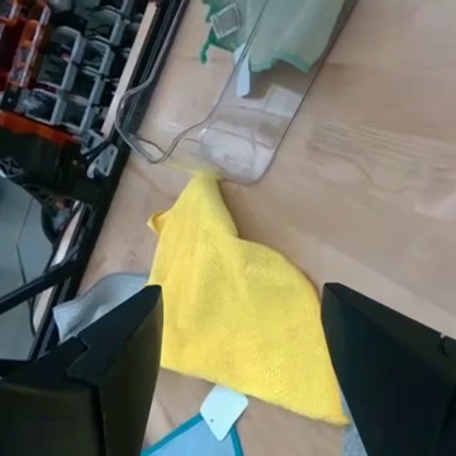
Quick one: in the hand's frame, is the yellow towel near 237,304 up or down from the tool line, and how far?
13.1 centimetres down.
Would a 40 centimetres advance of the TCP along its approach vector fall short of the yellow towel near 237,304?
No.
